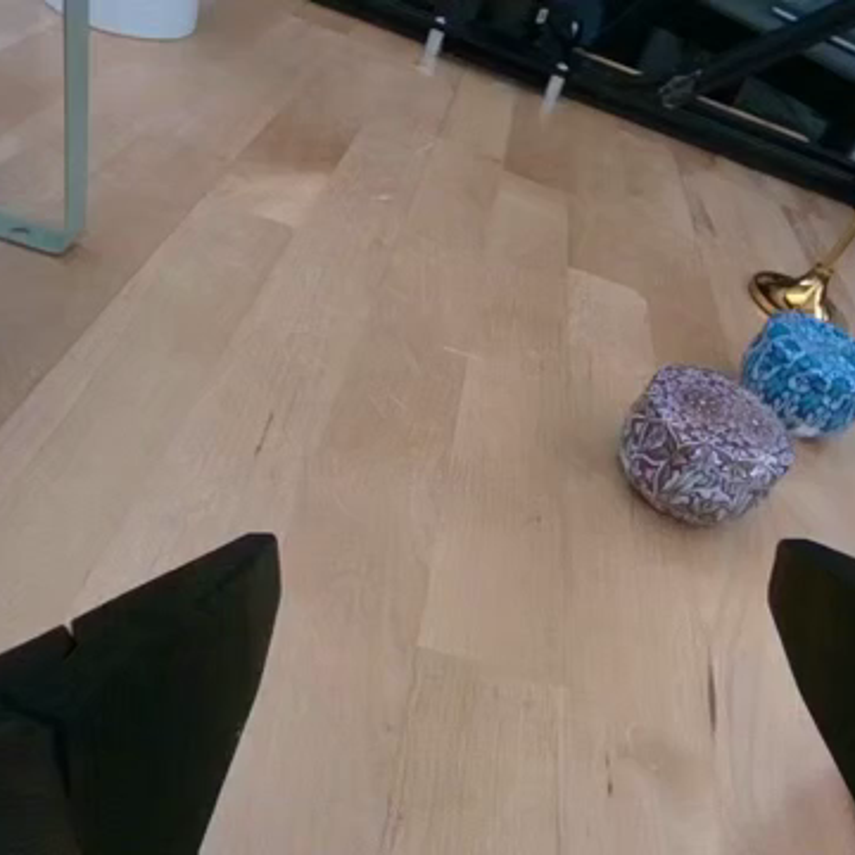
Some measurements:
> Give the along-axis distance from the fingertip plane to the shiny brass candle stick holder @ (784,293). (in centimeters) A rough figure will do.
40 centimeters.
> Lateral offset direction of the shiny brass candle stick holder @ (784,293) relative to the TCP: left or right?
right
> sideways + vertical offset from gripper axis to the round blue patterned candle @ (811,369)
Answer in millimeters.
You'd move 161 millimeters right and 40 millimeters down.
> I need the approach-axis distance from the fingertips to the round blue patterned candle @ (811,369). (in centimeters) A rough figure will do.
Around 26 centimeters forward.
